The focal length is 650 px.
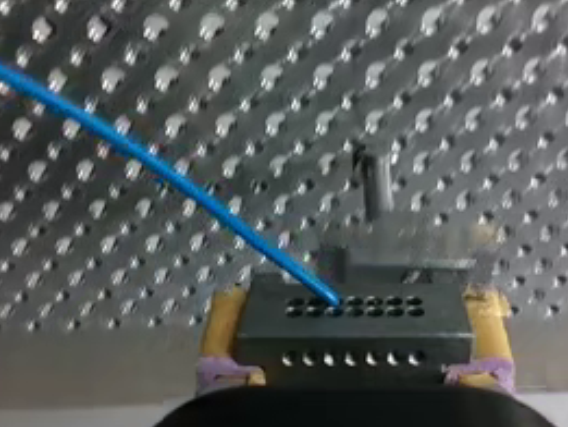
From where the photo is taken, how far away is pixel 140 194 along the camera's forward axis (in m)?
0.293

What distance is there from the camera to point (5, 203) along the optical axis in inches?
11.80

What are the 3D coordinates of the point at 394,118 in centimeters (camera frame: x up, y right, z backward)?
(3.8, 4.5, -26.3)

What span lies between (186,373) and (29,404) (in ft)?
0.306

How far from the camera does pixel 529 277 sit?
311 mm

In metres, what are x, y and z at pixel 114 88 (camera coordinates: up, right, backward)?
(0.049, -0.065, -0.263)

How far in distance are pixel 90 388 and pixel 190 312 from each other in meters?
0.084

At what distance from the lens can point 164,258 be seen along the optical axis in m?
0.314

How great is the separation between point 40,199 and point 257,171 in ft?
0.314

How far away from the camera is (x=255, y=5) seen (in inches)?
9.39

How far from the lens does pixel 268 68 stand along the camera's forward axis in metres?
0.253

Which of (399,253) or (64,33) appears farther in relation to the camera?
(64,33)

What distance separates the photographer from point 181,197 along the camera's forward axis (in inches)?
11.48

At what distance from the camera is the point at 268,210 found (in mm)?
294

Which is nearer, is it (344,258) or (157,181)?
(344,258)

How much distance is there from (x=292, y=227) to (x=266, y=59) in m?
0.081

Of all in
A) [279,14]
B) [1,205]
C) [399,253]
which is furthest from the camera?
[1,205]
